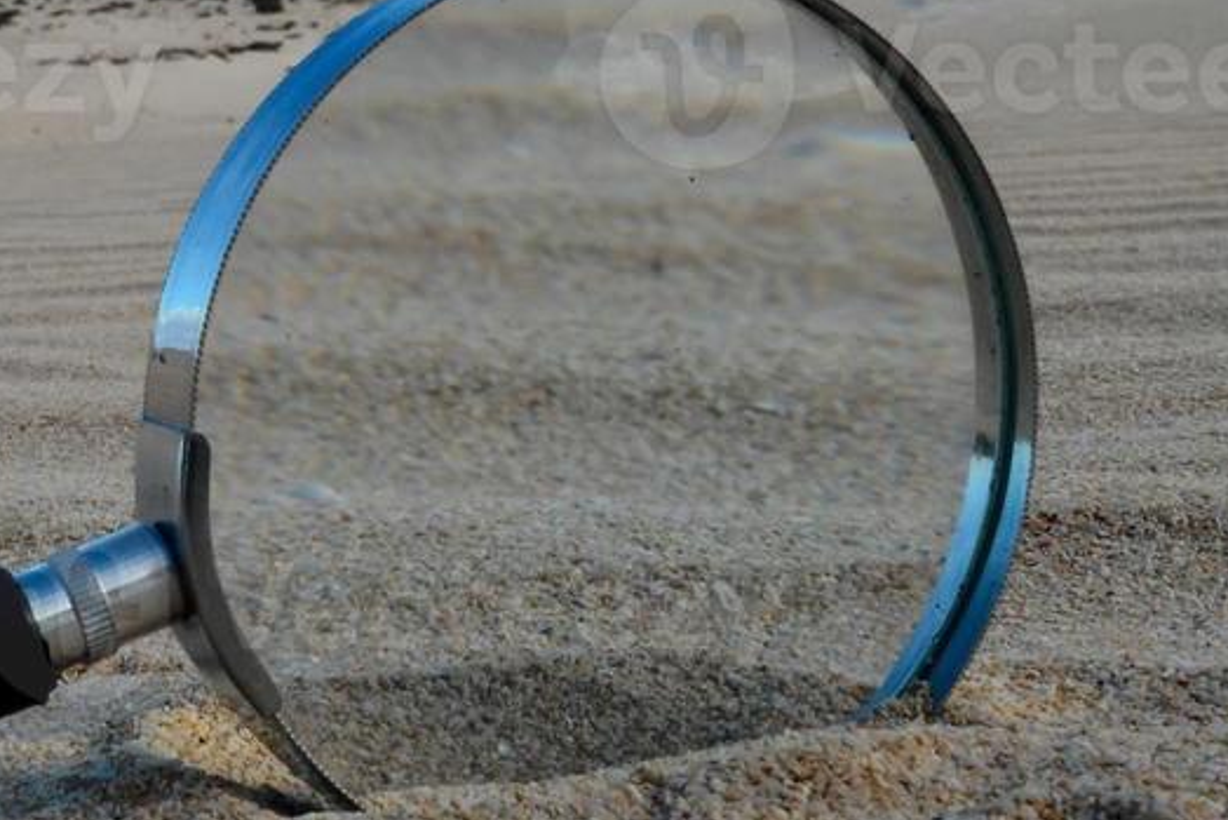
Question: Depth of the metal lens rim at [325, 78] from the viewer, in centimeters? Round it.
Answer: Approximately 27 cm.

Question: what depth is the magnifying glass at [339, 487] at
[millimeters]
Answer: The magnifying glass at [339, 487] sits about 288 mm away.

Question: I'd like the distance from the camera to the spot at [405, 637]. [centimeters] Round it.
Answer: Its depth is about 29 cm.

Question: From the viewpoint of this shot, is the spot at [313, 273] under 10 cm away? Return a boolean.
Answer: False

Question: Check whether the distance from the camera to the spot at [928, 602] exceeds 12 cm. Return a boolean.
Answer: True

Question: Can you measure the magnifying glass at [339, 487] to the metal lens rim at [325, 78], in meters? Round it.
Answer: Close to 0.04 m.

